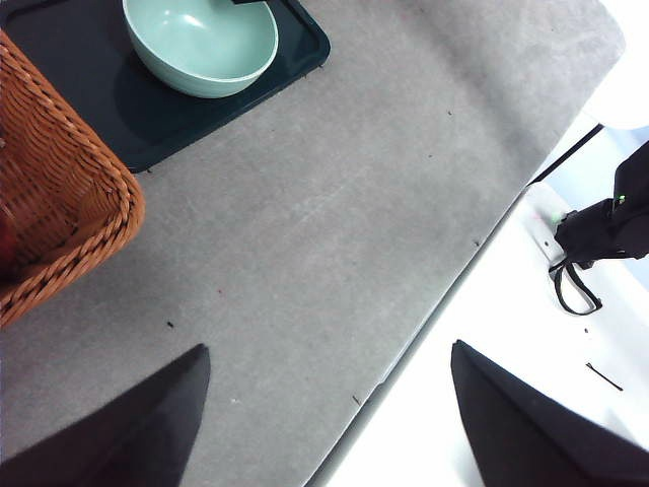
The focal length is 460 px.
### Is the green bowl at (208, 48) higher or lower than the gripper's aim point in the wrist camera, and by what distance (cm)? Count down as positive.
-9.1

### Which is nearer to the fingers' tips: the wicker basket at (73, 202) or the dark tray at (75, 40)?
wicker basket

### is the green bowl left of the jaws
Write 1 for yes and 0 for no.
1

